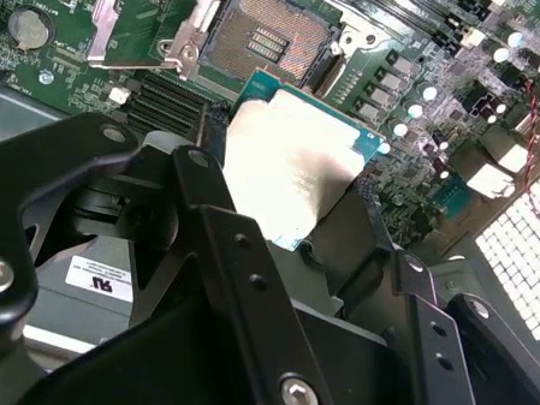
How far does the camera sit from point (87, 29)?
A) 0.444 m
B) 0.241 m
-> B
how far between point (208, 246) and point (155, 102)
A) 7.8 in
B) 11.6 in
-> A
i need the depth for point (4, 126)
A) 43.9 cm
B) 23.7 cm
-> B
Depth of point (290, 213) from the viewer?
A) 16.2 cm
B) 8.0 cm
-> A
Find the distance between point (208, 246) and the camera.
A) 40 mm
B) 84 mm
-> B
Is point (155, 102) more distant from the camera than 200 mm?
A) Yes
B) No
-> A
